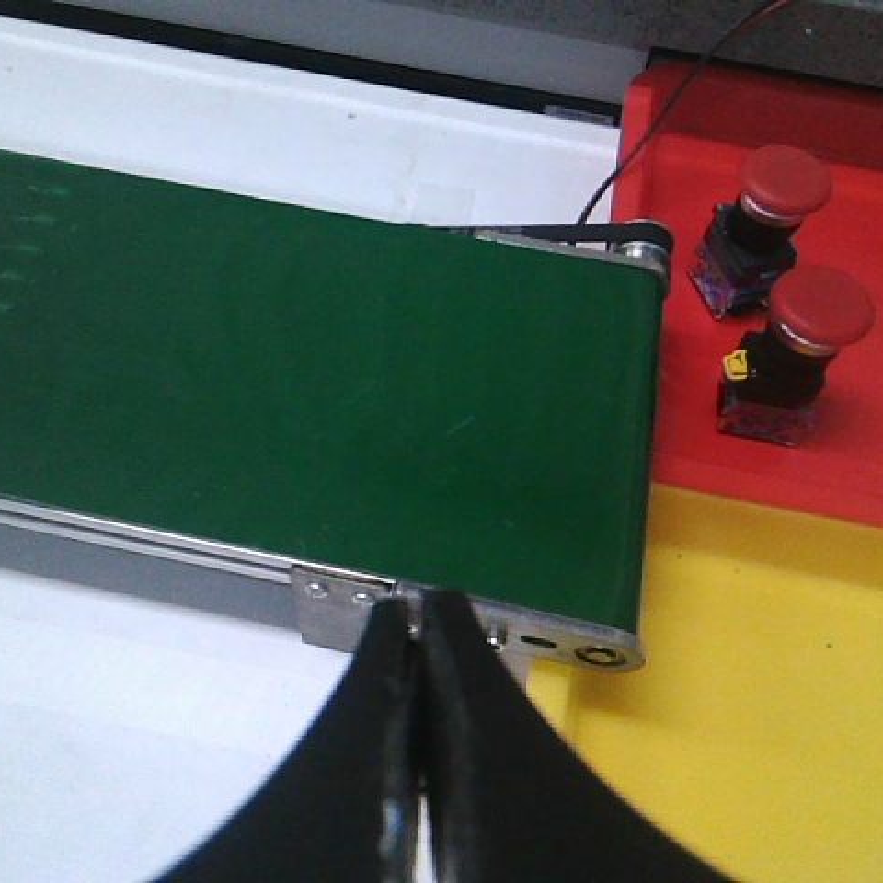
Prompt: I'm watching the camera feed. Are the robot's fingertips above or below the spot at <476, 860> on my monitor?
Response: above

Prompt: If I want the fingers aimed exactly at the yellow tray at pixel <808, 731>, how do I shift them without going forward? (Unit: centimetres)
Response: 14.0 to the right, 15.2 down

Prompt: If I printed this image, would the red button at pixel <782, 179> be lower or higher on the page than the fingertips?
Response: higher

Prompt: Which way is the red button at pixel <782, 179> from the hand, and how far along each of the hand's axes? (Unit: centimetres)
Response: 14.8 to the right, 3.2 up, 29.1 forward

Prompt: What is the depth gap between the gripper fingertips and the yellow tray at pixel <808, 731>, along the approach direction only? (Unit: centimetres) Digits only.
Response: 17.5

